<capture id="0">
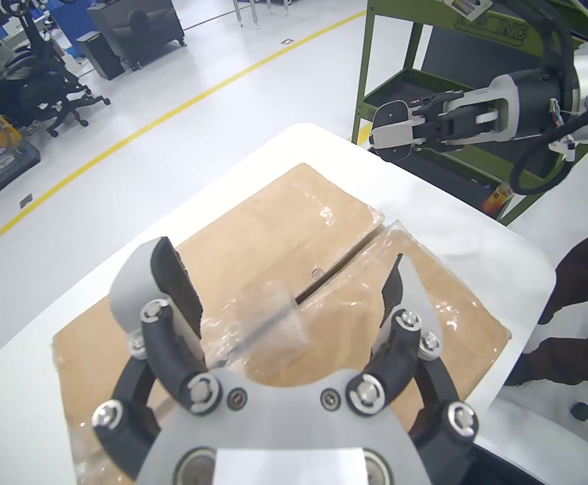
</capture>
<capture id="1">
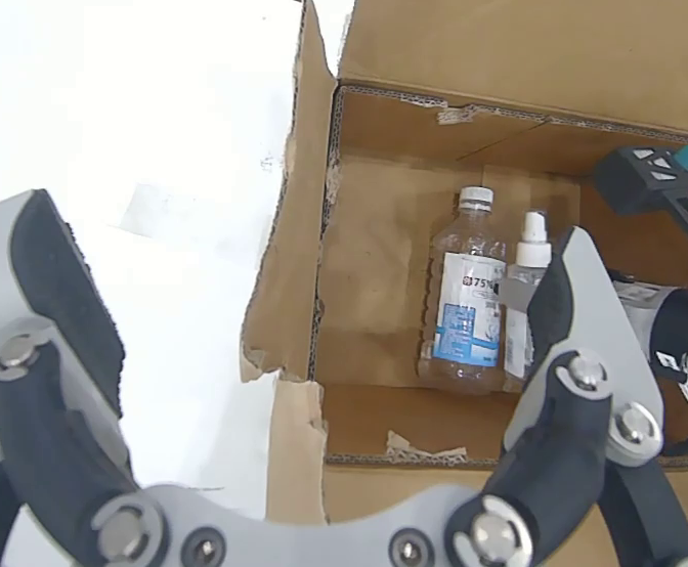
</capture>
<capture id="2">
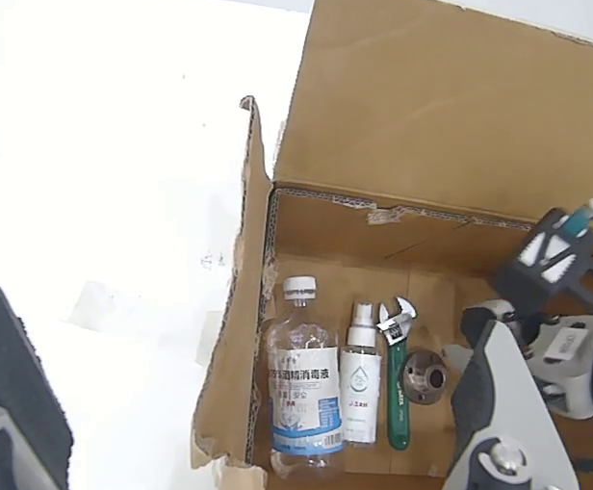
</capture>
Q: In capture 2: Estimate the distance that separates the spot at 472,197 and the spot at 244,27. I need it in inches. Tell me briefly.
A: Roughly 12.4 inches.
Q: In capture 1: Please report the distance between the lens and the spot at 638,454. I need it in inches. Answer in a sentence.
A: The spot at 638,454 sits about 3.2 inches away.
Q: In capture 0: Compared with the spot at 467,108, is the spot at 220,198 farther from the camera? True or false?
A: true
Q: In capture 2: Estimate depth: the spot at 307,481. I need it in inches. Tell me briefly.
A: Around 15.0 inches.
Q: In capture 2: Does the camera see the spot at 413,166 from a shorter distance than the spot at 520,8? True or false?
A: true
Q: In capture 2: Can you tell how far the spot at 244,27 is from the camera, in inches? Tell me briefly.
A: 20.1 inches.
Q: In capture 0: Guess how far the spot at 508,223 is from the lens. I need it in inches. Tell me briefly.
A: 25.8 inches or so.
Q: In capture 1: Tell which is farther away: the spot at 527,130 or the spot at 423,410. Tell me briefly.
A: the spot at 423,410
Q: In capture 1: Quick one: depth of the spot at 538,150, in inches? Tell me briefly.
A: Maybe 16.4 inches.
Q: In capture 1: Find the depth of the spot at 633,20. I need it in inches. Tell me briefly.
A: Somewhere near 10.7 inches.
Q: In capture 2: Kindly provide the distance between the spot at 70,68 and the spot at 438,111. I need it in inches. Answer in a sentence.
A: I get 14.2 inches.
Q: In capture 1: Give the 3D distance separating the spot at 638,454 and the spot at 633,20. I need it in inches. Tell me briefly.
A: Approximately 11.4 inches.
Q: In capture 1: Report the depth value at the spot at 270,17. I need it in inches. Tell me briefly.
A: Around 17.0 inches.
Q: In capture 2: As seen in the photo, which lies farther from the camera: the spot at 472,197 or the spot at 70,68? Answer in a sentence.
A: The spot at 70,68 lies farther out.
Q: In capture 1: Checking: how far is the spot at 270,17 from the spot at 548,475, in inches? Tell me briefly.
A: Just about 18.3 inches.
